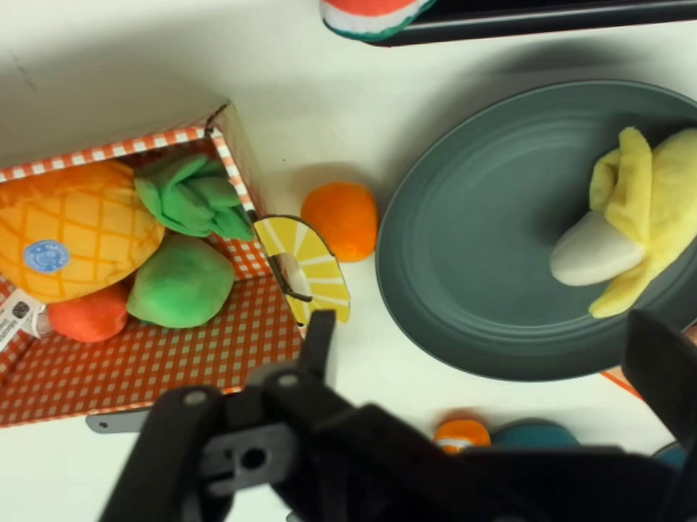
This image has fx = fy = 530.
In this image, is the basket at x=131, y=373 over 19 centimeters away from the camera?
Yes.
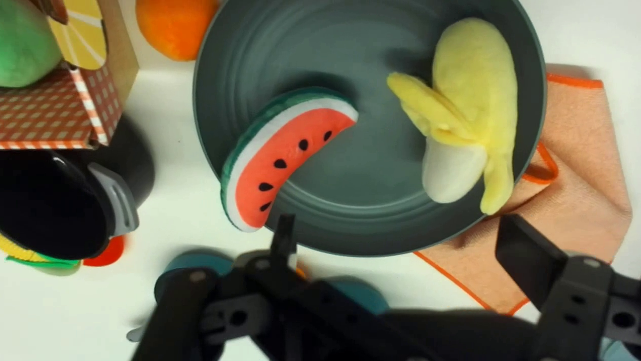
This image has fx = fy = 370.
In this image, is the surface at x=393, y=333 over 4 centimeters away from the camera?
Yes.
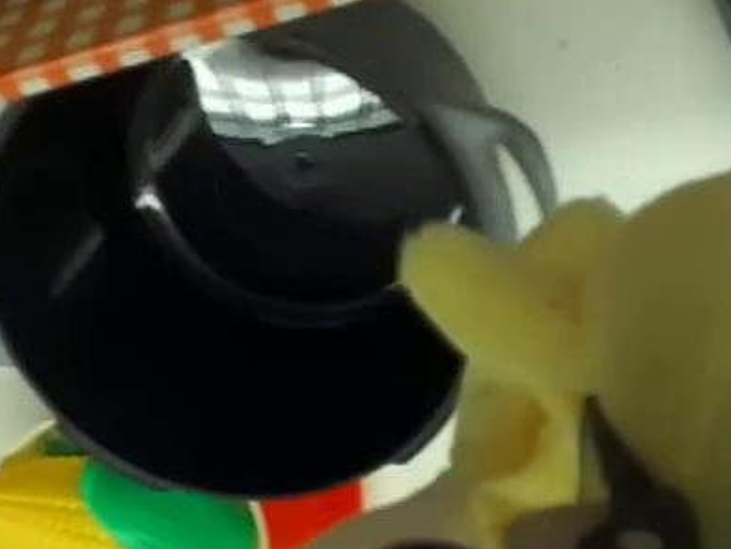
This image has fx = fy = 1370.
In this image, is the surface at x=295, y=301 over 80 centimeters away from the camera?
No.
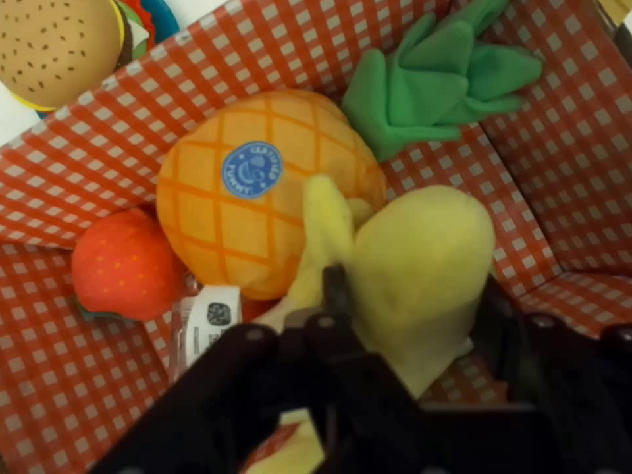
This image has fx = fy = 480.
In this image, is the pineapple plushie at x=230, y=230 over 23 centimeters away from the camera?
No.
